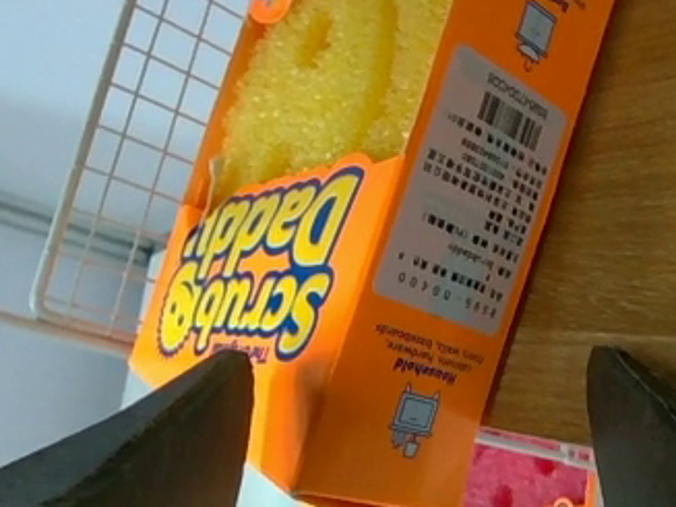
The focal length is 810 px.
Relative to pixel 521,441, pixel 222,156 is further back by 6.0 cm.
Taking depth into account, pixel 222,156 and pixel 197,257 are 3.0 cm apart.
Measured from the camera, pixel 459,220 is 15.8 cm away.
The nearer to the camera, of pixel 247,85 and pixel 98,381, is pixel 247,85.
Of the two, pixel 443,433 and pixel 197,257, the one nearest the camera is pixel 443,433.
